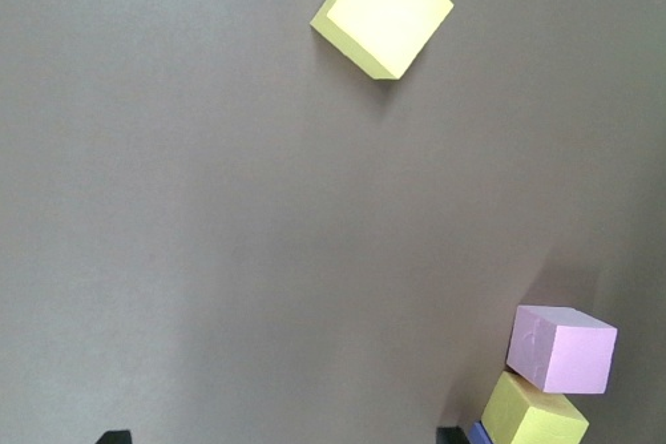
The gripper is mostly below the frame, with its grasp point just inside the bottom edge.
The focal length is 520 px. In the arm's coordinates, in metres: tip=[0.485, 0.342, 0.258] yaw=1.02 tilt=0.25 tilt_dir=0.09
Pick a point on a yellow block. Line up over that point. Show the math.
Yellow block: pixel (536, 430)
Spot straight below the gripper: (252, 221)
Offset right in the picture ≈ 0.235 m
Offset up in the picture ≈ -0.184 m
Picture right, in the arm's axes = (cos(yaw), sin(yaw)) = (cos(1.02), sin(1.02)) = (0.523, 0.852)
Picture up, in the arm's axes = (-sin(yaw), cos(yaw)) = (-0.852, 0.523)
Move = offset right · picture right + offset up · picture up = 0.235 · (0.523, 0.852) + (-0.184) · (-0.852, 0.523) = (0.280, 0.104) m
Target = tip + move = (0.485, 0.342) + (0.280, 0.104) = (0.765, 0.446) m
Distance to move = √(0.280² + 0.104²) = 0.299 m
Lined up before the move (within 0.02 m)? 0.299 ≥ 0.02, so no
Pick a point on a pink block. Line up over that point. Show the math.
Pink block: pixel (560, 350)
Spot straight below the gripper: (252, 221)
Offset right in the picture ≈ 0.246 m
Offset up in the picture ≈ -0.107 m
Picture right, in the arm's axes = (cos(yaw), sin(yaw)) = (cos(1.02), sin(1.02)) = (0.523, 0.852)
Picture up, in the arm's axes = (-sin(yaw), cos(yaw)) = (-0.852, 0.523)
Move = offset right · picture right + offset up · picture up = 0.246 · (0.523, 0.852) + (-0.107) · (-0.852, 0.523) = (0.220, 0.154) m
Target = tip + move = (0.485, 0.342) + (0.220, 0.154) = (0.705, 0.496) m
Distance to move = √(0.220² + 0.154²) = 0.269 m
Lined up before the move (within 0.02 m)? 0.269 ≥ 0.02, so no
